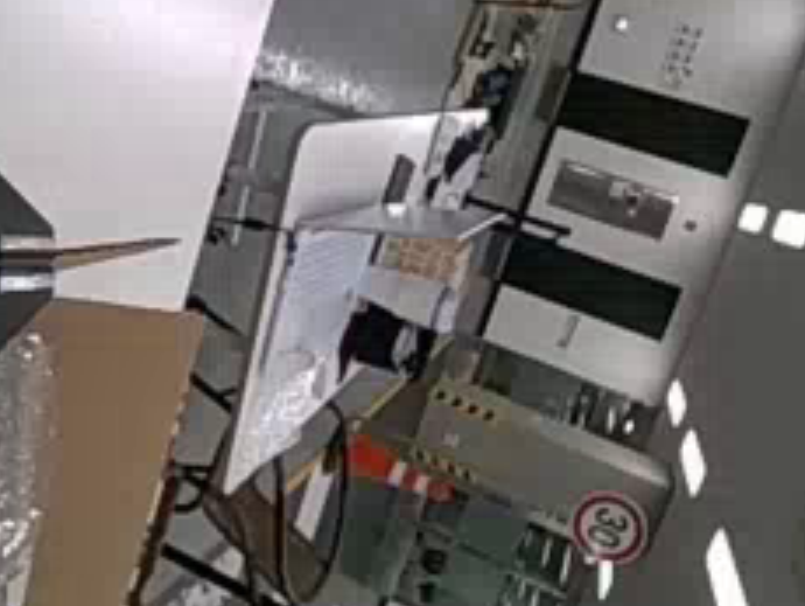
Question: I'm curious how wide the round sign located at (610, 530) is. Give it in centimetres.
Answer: 43.5 centimetres

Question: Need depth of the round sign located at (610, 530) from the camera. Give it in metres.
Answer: 4.615 metres

